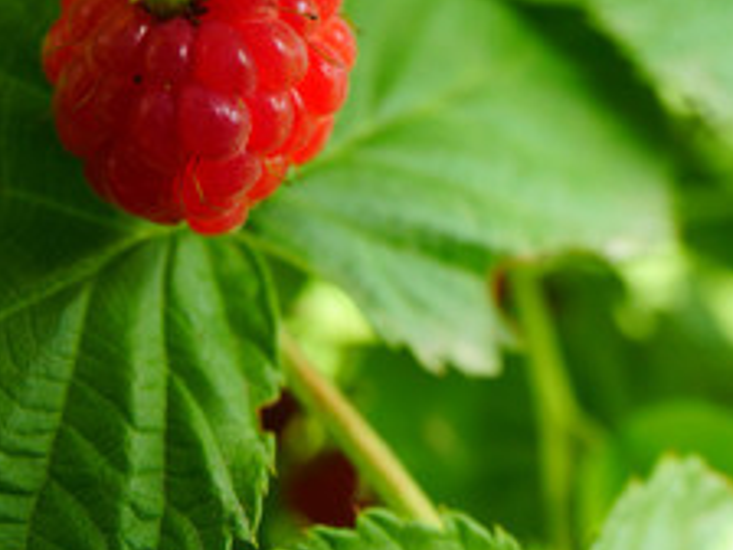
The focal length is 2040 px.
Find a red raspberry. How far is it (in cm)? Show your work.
Position in the image: (201, 86)
Edges: (57, 132), (351, 40)
Apparent span = √((351 - 57)² + (132 - 40)²) = 308 px
Actual span ≈ 1.7 cm
Distance = focal length × actual span / apparent span = 2040 × 1.7 / 308 = 11.3 cm
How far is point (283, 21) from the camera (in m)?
0.115
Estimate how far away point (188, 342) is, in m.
0.127
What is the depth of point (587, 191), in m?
0.165
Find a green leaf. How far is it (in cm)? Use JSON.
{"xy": [453, 152], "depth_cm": 16.0}
